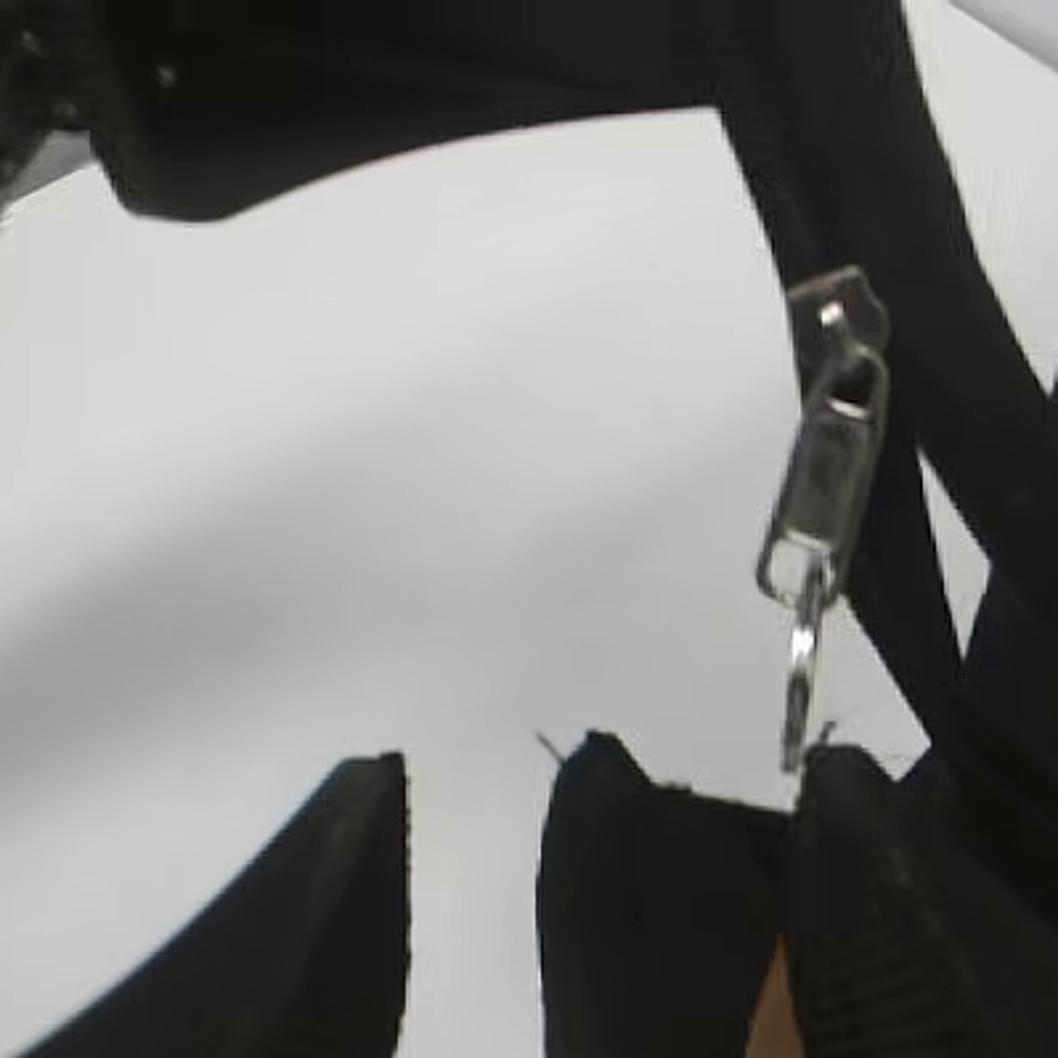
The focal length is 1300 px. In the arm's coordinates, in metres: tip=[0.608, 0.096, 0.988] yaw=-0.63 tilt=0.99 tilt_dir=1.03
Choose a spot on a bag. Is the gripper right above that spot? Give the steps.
Bag: at (650, 1011)
Going straight down, the gripper lands at: (656, 1030)
Offset right in the image: about -0.001 m
Offset up in the image: about 0.003 m
Image right, in the arm's axes = (cos(yaw), sin(yaw)) = (cos(-0.63), sin(-0.63)) = (0.808, -0.589)
Image up, in the arm's axes = (-sin(yaw), cos(yaw)) = (0.589, 0.808)
Move = offset right * image right + offset up * image up = -0.001 * (0.808, -0.589) + 0.003 * (0.589, 0.808) = (0.001, 0.003) m
New position = tip + move = (0.608, 0.096) + (0.001, 0.003) = (0.609, 0.099) m
Length of the move = sqrt(0.001^2 + 0.003^2) = 0.003 m
Lined up (within 0.02 m)? 0.003 < 0.02, so yes
